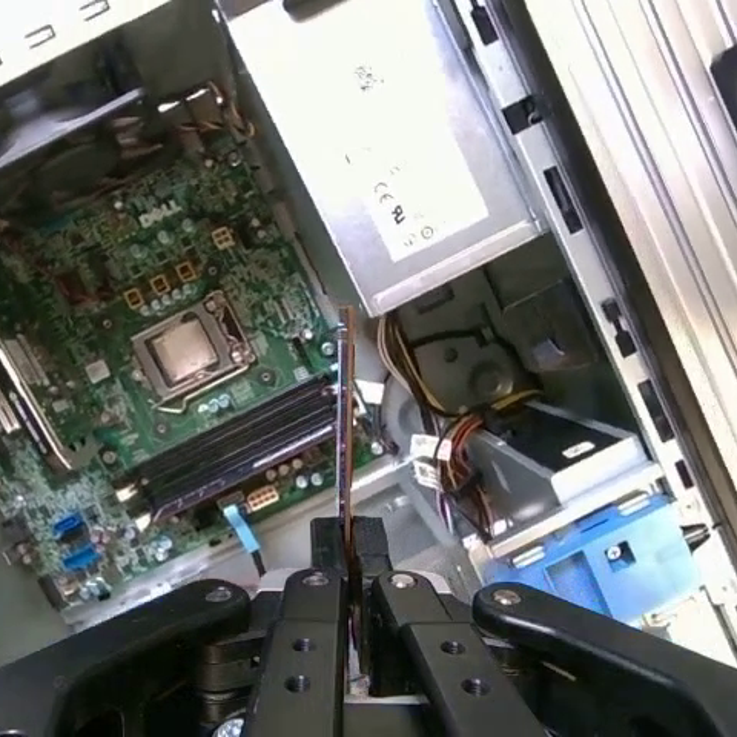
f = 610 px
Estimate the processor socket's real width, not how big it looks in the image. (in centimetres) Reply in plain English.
About 6.8cm.
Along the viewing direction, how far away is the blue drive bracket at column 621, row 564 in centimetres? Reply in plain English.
Estimated at 24.8cm.
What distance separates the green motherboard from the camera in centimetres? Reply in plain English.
Its depth is about 38.5cm.
